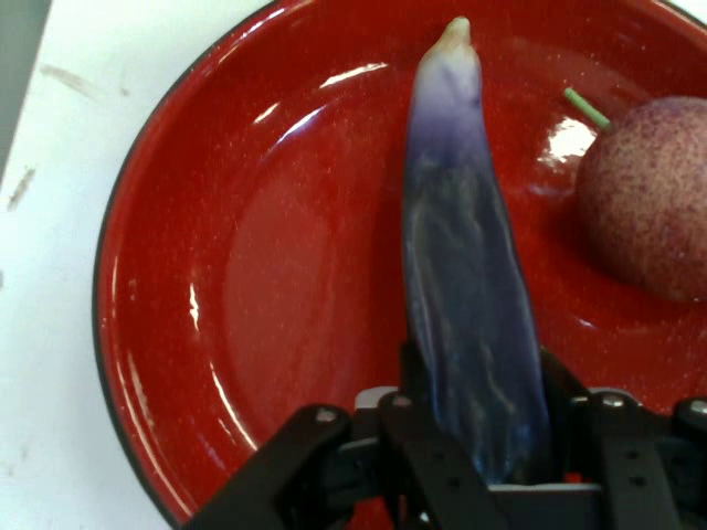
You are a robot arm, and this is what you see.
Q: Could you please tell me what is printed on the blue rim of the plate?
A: The plate's rim is actually dark, close to black, rather than blue, and no printing is visible on it.
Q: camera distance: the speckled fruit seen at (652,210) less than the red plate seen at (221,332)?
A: Yes.
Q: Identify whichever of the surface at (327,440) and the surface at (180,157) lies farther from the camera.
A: The surface at (180,157).
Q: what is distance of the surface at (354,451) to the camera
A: 13 cm.
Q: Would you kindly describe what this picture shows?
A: A black robotic gripper is at a long purple eggplant on a shiny red plate, with a round speckled fruit beside it on a white surface.
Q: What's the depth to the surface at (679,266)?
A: 20 cm.
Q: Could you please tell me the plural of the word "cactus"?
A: Cacti or cactuses.
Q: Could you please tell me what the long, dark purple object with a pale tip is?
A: It looks like an eggplant.
